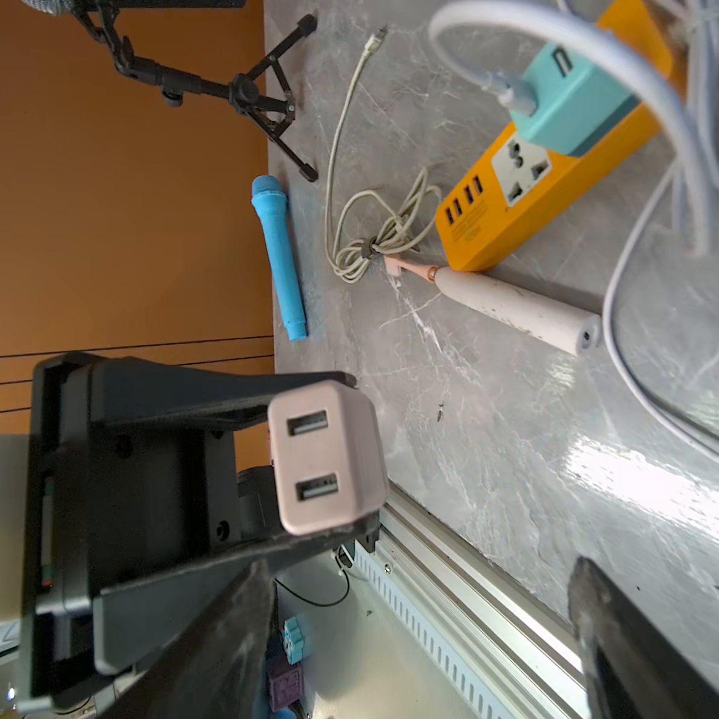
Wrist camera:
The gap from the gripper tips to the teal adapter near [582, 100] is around 0.176m.
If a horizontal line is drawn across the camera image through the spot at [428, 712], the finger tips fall above it.
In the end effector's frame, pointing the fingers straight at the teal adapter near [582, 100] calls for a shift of 0.066m to the right and 0.100m up.
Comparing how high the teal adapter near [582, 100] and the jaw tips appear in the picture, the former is higher.
